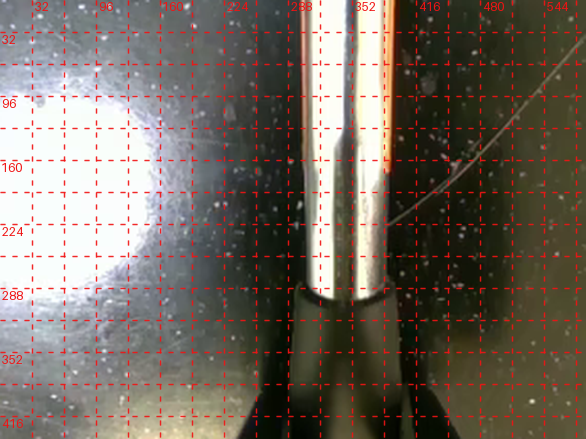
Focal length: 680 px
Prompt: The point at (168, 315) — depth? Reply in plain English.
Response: The camera is 0.096 metres from the point at (168, 315).

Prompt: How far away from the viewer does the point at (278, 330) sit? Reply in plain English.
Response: I'd say 0.096 metres.

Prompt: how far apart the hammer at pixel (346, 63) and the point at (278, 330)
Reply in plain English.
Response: Around 0.039 metres.

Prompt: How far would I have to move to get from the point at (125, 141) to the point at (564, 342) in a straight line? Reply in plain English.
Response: Roughly 0.066 metres.

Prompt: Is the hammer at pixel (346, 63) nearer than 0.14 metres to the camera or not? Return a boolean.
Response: true

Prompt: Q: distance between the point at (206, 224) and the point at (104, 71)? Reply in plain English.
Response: ~0.023 metres

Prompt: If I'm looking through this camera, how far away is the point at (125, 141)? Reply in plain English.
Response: Maybe 0.088 metres.

